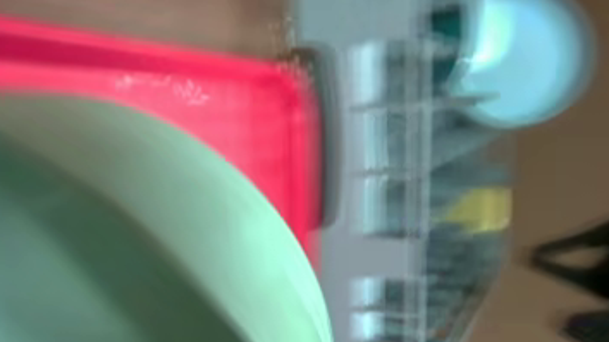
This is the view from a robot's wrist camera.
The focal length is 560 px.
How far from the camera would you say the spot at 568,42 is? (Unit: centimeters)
Roughly 76.0 cm.
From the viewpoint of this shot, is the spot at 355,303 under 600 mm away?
Yes.
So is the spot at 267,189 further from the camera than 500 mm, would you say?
No.
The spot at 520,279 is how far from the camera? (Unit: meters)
Roughly 0.967 m.
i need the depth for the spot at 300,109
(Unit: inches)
Roughly 17.1 in.
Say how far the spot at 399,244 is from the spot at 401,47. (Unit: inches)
Roughly 6.0 in.
